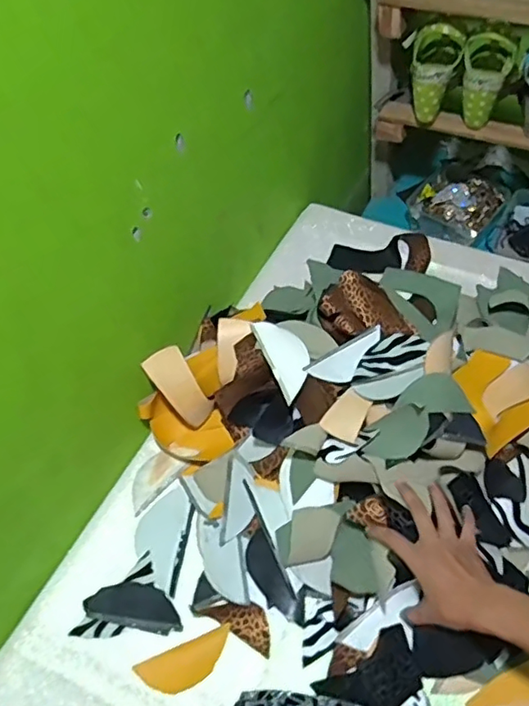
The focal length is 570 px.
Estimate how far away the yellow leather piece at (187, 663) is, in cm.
61.3
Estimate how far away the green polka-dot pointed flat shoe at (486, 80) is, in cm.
90.6
